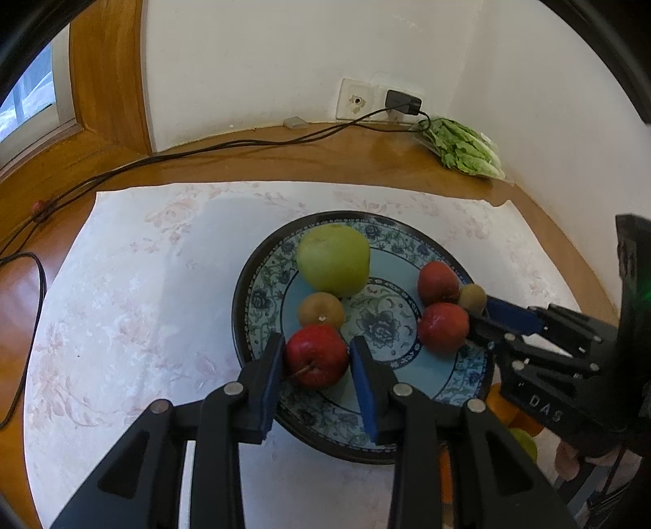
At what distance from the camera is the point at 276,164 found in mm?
277

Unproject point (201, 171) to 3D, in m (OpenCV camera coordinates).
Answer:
(-0.135, -0.127, 0.250)

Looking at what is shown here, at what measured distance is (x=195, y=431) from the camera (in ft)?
0.208

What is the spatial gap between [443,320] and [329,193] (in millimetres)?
171

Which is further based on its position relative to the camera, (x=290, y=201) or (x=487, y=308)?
(x=290, y=201)

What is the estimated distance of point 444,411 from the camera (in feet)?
0.225

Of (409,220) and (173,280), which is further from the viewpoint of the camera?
(409,220)

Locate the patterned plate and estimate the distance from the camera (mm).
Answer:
(261,293), 143 mm

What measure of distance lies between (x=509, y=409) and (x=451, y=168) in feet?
1.368

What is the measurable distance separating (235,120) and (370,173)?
0.225 m

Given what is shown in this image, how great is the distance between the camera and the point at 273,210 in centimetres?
21.4

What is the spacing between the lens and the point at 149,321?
12.9cm

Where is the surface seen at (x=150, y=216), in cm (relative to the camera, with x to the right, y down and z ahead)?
(-15.0, -5.8, 18.4)

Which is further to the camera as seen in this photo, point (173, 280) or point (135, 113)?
point (135, 113)

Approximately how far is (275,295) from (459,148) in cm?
44.1

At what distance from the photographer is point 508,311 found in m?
0.142

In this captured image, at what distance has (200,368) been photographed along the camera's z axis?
0.121 metres

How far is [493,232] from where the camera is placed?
0.257m
